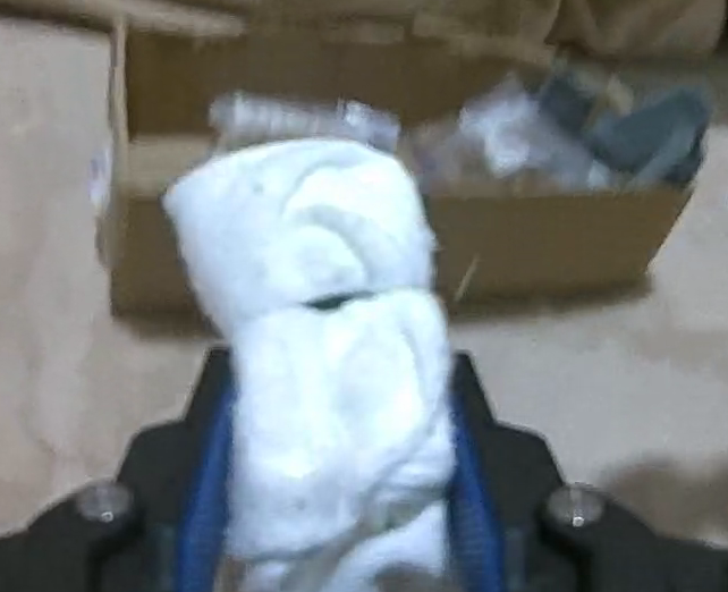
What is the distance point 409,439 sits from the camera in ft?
0.32

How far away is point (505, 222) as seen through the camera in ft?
0.87

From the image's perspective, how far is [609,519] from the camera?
0.08m

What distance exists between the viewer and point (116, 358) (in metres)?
0.24

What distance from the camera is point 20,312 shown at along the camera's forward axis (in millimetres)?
244

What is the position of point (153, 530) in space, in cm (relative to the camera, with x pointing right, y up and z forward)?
(-2.4, -2.8, 7.7)

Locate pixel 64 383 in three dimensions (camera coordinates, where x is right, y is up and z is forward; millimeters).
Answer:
(-105, -33, 230)

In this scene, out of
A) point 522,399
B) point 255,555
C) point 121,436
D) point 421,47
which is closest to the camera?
point 255,555

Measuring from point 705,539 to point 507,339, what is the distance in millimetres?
123

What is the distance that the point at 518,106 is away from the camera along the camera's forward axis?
0.31 m

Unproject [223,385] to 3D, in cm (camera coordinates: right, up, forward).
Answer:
(-2.1, -1.4, 10.4)

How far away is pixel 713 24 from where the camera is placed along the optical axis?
610 millimetres

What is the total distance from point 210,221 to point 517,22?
1.438 ft

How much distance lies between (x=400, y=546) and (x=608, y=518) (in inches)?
1.24

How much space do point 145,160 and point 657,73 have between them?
18.80 inches

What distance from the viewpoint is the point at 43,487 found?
20.3cm

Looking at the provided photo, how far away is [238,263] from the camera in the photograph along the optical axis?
0.11 m

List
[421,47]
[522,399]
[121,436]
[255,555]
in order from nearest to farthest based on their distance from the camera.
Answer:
[255,555], [121,436], [522,399], [421,47]

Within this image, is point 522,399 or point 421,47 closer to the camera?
point 522,399

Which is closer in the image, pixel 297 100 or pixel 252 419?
pixel 252 419

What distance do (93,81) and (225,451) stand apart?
335 mm

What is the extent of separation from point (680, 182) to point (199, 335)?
22.0cm

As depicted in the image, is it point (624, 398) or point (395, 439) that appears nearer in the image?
point (395, 439)
